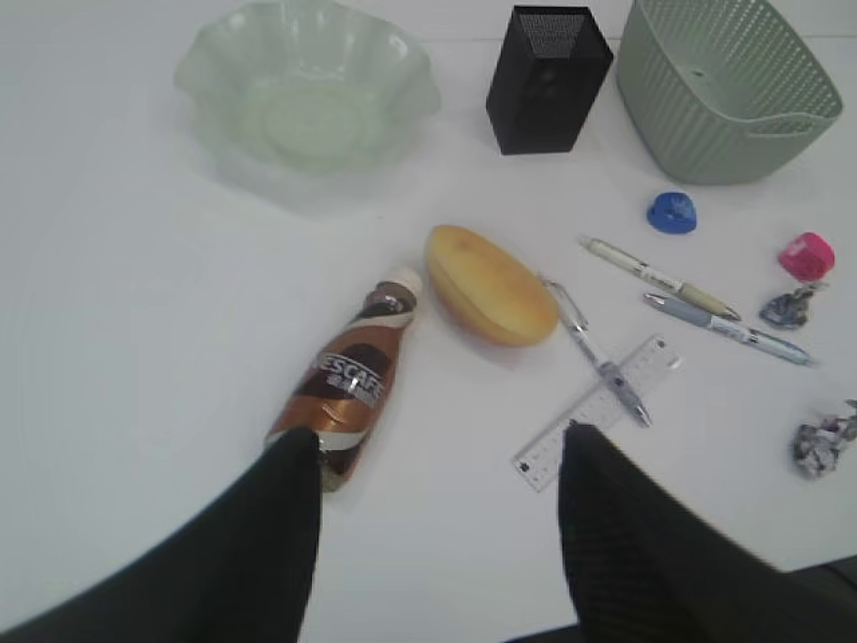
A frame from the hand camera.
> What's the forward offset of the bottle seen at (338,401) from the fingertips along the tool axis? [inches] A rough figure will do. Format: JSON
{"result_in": 10}
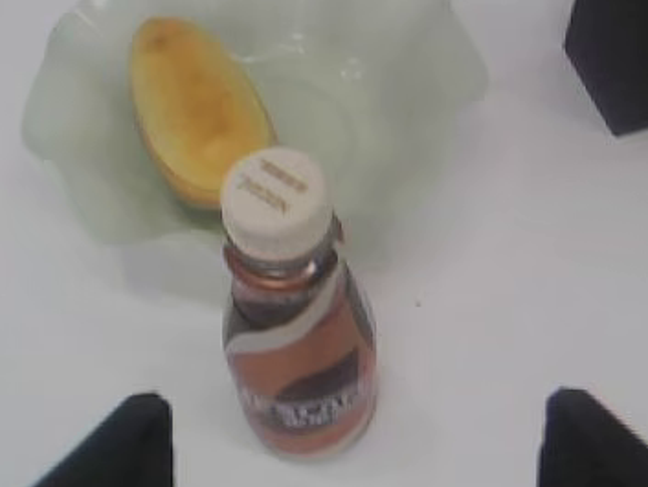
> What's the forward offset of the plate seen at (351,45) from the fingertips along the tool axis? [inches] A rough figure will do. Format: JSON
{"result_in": 16}
